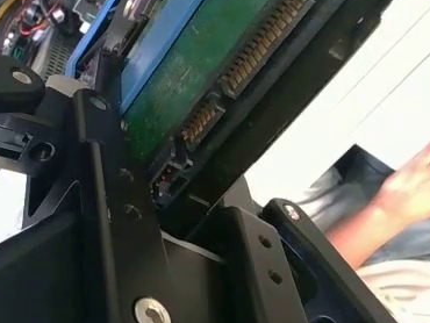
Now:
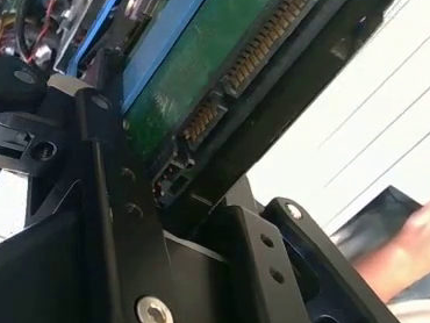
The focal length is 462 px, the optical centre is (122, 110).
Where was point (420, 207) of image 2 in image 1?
[393, 172]
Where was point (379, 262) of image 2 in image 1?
[359, 222]
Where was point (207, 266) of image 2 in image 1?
on the gripper
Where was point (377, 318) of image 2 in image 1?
on the gripper
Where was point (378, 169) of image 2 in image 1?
[348, 124]
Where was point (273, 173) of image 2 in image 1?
hidden
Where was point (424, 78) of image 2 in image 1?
[384, 41]
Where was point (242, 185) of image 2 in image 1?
on the gripper
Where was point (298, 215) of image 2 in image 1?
on the gripper
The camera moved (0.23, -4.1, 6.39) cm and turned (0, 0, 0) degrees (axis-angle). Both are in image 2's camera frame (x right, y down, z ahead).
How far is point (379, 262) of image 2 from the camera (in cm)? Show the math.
In image 1: (359, 222)
Lens distortion: small
Without the rotation = (359, 222) rotated by (0, 0, 0) degrees = (359, 222)
Disparity in y = 222 - 262 = -40 px
Pixels from centre = 222 - 110 = 112 px
Depth = (focal length * move down - pixels from centre * move ahead) / disparity = (462 * (-4.1) - 112 * 6.39) / (-40) = (-1894.2 - 715.68) / (-40) = -2609.88 / (-40) = 65.2 cm
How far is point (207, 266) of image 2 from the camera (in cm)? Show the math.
In image 1: it moves with the camera, so can't triangulate
Depth ~ 9.3 cm
